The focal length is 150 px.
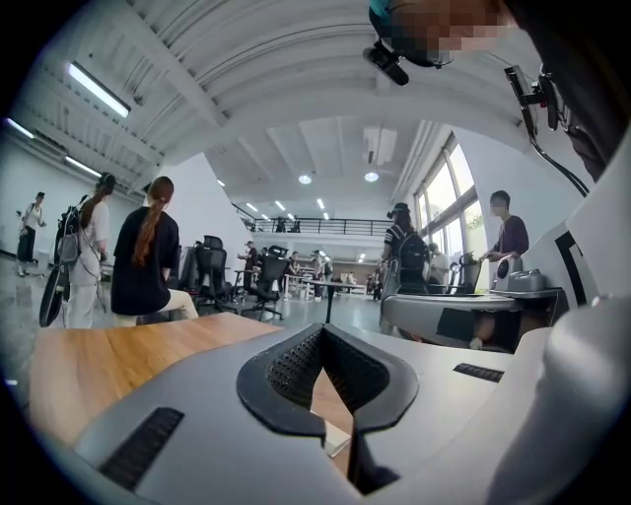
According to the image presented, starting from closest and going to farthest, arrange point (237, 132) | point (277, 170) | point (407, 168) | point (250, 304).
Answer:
1. point (237, 132)
2. point (250, 304)
3. point (407, 168)
4. point (277, 170)

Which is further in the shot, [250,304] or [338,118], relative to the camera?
[338,118]

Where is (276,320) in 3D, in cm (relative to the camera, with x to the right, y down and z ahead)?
(-70.1, 112.1, 225.4)

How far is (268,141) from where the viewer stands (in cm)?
484.2

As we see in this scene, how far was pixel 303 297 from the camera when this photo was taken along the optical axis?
4708 mm

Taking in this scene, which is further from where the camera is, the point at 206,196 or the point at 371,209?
the point at 371,209

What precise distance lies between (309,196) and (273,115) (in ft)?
19.728

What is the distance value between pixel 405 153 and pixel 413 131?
3.175 ft

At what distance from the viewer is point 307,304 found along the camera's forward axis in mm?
3930

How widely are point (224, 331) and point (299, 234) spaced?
6017 mm

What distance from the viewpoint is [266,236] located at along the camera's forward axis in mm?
6579

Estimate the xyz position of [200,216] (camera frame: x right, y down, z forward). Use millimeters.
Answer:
(-2950, -875, 3071)

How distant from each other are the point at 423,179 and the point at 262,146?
20.610 ft

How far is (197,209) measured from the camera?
2943 mm

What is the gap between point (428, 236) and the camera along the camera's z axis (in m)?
4.216

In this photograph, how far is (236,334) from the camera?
583 millimetres

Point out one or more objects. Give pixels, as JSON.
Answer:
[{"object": "block", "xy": [337, 441]}]

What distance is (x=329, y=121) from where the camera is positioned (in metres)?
3.860
